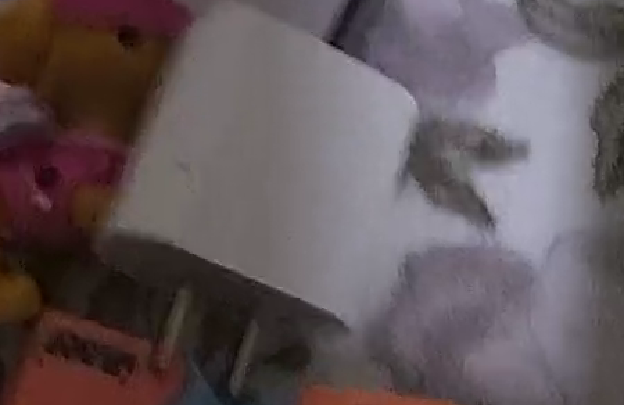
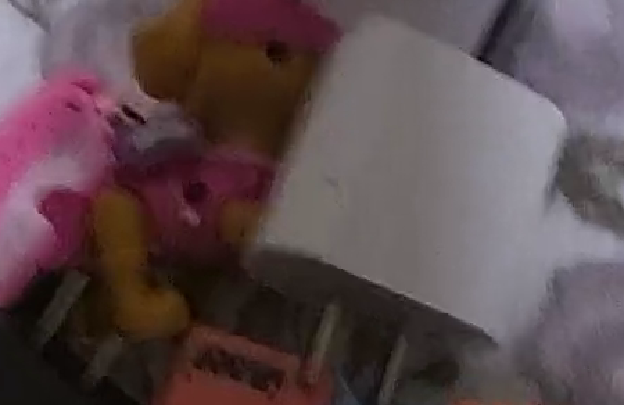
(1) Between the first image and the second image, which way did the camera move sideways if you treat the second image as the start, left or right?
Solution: Right.
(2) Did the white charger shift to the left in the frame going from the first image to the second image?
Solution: No.
